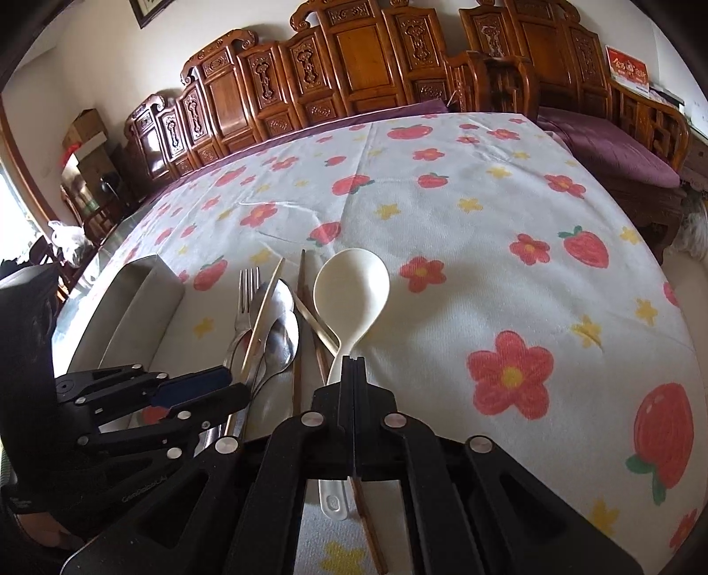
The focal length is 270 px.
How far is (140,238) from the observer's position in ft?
1.646

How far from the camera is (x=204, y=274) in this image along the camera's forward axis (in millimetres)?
288

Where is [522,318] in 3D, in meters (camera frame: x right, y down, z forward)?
(0.111, 0.013, 0.154)

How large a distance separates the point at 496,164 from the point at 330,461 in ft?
1.149

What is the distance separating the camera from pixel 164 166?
1.307m

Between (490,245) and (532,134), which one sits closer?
(490,245)

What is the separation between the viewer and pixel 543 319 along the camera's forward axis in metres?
0.148

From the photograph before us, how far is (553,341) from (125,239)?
35.97 inches

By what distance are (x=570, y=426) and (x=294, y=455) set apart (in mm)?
145

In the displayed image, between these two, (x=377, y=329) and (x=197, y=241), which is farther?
(x=197, y=241)

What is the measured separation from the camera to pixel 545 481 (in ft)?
0.297

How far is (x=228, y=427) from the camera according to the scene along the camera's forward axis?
0.524 feet

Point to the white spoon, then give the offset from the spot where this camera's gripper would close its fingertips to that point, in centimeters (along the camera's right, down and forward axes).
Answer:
(352, 292), offset (-0.1, -4.1, 5.3)

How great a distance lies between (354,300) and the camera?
0.588 ft

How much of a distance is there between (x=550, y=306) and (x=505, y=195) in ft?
0.459

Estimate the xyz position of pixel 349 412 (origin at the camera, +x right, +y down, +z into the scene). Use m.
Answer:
(-0.001, 0.038, 0.086)

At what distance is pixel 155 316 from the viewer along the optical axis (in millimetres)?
234

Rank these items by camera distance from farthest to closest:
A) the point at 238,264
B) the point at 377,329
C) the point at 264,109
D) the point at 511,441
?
1. the point at 264,109
2. the point at 238,264
3. the point at 377,329
4. the point at 511,441
